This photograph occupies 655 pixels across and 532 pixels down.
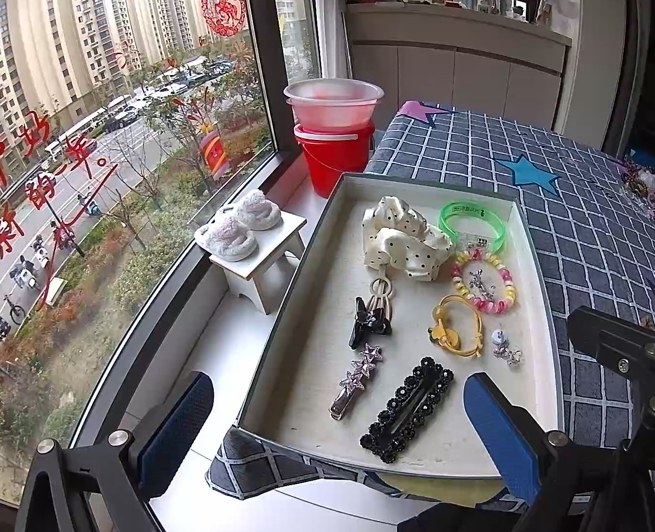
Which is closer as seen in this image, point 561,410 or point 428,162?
point 561,410

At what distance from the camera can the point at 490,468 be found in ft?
0.487

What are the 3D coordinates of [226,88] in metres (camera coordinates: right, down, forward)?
(-0.374, -0.661, 0.931)

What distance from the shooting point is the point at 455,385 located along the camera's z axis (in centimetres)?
19.4

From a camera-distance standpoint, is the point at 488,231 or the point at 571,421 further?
the point at 488,231

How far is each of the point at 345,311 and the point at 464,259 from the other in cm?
12.8

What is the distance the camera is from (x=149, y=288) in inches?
31.53

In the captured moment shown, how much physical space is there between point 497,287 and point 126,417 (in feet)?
2.930

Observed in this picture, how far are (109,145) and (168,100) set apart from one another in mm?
245

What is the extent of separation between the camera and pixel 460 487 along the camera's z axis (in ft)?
0.459

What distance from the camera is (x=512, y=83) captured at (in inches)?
44.25

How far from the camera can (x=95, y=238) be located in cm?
59.5

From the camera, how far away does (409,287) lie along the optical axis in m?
0.259

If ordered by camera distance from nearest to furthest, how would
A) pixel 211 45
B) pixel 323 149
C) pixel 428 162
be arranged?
1. pixel 428 162
2. pixel 211 45
3. pixel 323 149

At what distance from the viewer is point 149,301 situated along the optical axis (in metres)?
0.791

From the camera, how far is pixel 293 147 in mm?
1364

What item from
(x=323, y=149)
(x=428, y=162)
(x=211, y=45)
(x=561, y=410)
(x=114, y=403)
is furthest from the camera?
(x=323, y=149)

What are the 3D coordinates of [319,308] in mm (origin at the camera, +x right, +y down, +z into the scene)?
(-7, 37, 256)

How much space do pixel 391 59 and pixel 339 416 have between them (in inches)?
65.00

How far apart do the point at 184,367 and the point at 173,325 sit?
0.509 feet

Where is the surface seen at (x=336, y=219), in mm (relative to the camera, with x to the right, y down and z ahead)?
(9, -50, 318)

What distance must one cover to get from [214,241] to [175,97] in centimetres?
47.9

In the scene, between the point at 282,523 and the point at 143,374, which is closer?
the point at 282,523
